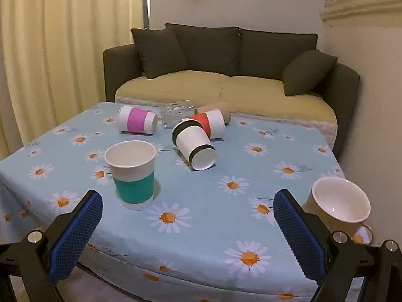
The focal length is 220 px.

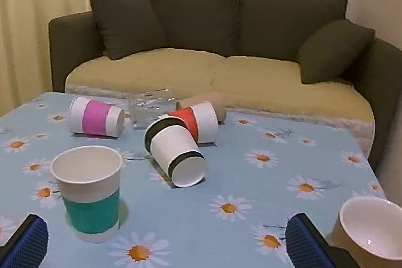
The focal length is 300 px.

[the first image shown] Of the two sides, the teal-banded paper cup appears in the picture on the left.
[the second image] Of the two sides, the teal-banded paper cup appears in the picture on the left.
